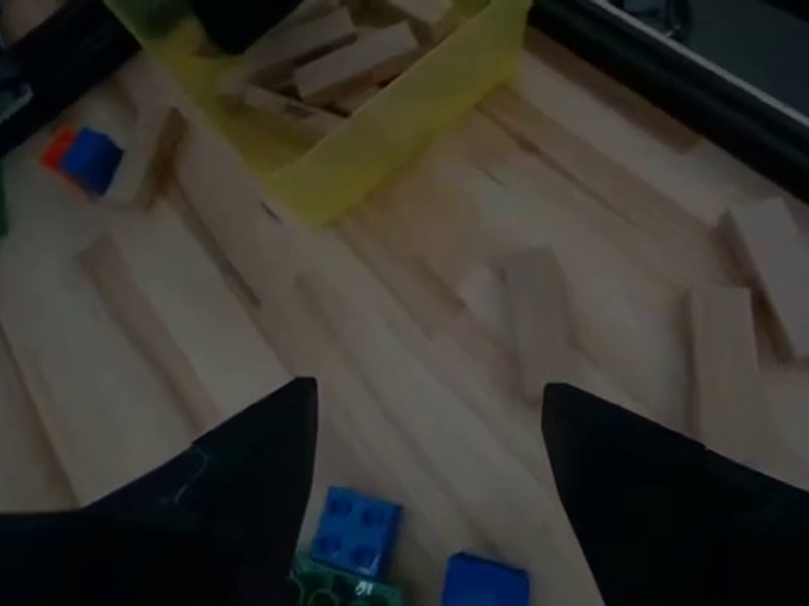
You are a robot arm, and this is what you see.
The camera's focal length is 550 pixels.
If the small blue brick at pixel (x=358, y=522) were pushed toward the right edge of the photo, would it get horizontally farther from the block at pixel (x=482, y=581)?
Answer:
no
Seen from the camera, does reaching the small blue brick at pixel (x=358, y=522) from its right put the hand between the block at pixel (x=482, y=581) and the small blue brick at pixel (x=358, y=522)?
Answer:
yes
